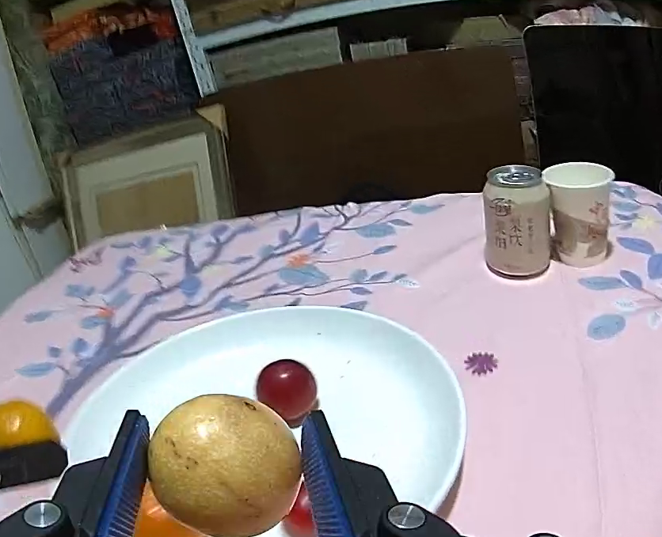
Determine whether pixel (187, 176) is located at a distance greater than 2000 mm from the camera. No.
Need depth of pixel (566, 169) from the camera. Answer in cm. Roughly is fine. 44 cm.
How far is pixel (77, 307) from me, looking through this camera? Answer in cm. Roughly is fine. 54 cm.
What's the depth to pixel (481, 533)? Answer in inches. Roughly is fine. 9 in.
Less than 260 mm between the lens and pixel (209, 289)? No.
